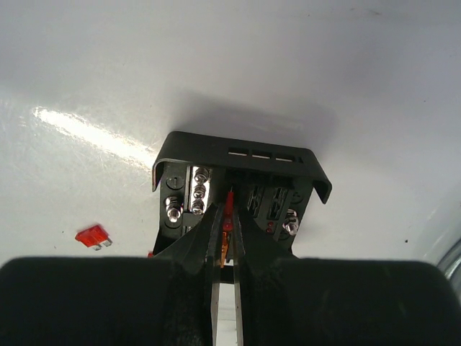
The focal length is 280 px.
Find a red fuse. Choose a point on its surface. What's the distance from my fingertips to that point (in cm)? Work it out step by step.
Where the fingertips would meet: at (221, 209), depth ≈ 14.9 cm
Red fuse: at (94, 237), depth ≈ 19.7 cm
Ahead = object depth - fingertip depth = 19.7 - 14.9 = 4.8 cm
Right of the fingertips ≈ -9.1 cm
Down from the fingertips ≈ 2.6 cm
Distance = √(ahead² + right² + down²) = √(4.8² + (-9.1)² + 2.6²) = 10.6 cm
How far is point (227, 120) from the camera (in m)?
0.154
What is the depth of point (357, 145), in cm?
16.2
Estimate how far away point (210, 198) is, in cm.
14.9
